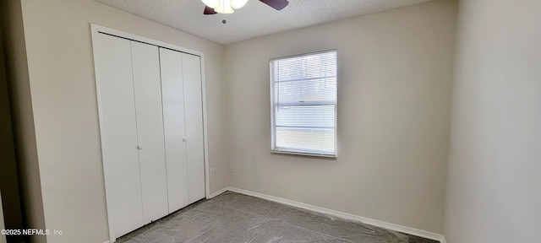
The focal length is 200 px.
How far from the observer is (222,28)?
2701mm

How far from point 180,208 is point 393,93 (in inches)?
121

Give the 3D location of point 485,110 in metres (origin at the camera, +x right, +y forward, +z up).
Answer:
(1.30, 1.23, 0.07)

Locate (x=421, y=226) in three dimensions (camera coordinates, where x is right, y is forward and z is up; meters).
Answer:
(1.62, 2.18, -1.13)

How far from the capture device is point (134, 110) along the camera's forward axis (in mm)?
2312

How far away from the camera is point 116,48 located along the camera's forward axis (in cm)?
214

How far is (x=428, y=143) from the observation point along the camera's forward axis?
2.11m

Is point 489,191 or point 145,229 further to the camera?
point 145,229

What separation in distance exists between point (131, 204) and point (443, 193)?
3334 mm

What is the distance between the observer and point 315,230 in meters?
2.30

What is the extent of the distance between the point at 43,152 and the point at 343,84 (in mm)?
2987

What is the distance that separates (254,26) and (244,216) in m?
2.48

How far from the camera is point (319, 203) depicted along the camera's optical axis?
275cm

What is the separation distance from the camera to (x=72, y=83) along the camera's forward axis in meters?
1.86

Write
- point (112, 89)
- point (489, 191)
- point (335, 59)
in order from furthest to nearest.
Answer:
1. point (335, 59)
2. point (112, 89)
3. point (489, 191)

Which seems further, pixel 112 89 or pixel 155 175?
pixel 155 175

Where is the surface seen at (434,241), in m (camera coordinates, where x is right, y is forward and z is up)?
(1.68, 2.08, -1.23)

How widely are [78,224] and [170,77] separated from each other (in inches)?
70.6

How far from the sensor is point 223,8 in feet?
5.19

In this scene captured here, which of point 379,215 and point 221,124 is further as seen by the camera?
point 221,124

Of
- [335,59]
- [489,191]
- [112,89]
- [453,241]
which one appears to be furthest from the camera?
[335,59]

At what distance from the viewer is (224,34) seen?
9.58ft

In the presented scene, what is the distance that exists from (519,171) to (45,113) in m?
3.09
